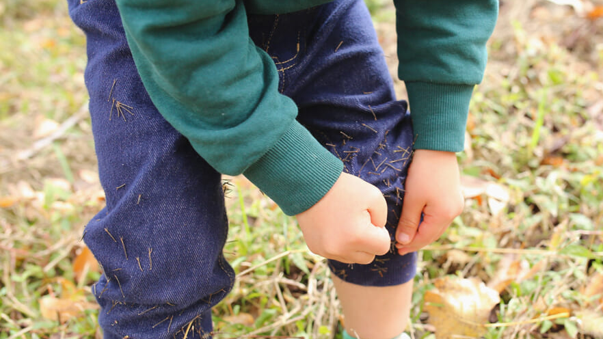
Operator: What depth does the camera see the brown dry leaf near x=459, y=309 at, in cm? Leave out the unit.
Robot: 70.1
Operator: What does the brown dry leaf near x=459, y=309 measure across, in cm? Leave out the unit.
Robot: 6.6
Operator: Judging by the image, how wide do you think the ribbed cuff near x=295, y=170 is, in cm? Leave out the unit.
Robot: 5.9
